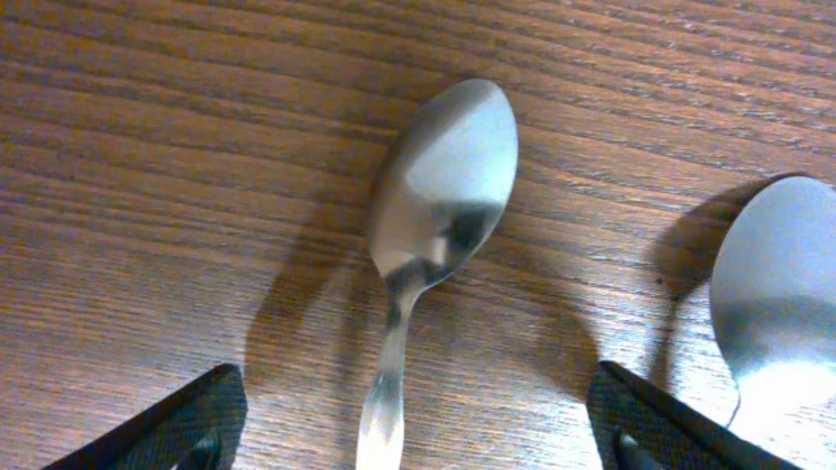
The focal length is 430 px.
For the spoon at (446, 178), what's the left/right correction for the gripper? Tell me briefly.
The left/right gap between the gripper fingers and the spoon at (446, 178) measures 6 millimeters right.

How much further along its pointing direction must the tool tip go to reach the level of the spoon at (446, 178)? Tell me briefly.
The approach depth from the fingertips to the spoon at (446, 178) is about 9 millimeters.

How should the TCP move vertically in its camera image, up or down, to point straight at the spoon at (446, 178)? Tell me briefly.
In image space, the end effector points at the spoon at (446, 178) after moving up.

